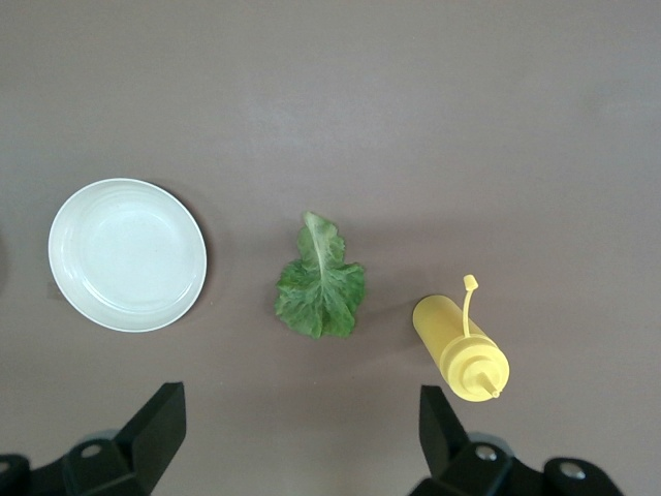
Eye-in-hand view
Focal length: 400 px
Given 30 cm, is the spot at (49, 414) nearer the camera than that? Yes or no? No
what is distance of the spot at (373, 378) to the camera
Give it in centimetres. Looks like 56.6 cm.
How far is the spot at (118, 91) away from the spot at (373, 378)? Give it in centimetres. I'd say 50.3 cm.
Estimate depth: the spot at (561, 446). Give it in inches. Roughly 23.3 in from the viewpoint.
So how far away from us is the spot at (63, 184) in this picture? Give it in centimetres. It's roughly 50.8 cm from the lens.
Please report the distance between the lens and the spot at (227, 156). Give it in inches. Approximately 19.9 in.
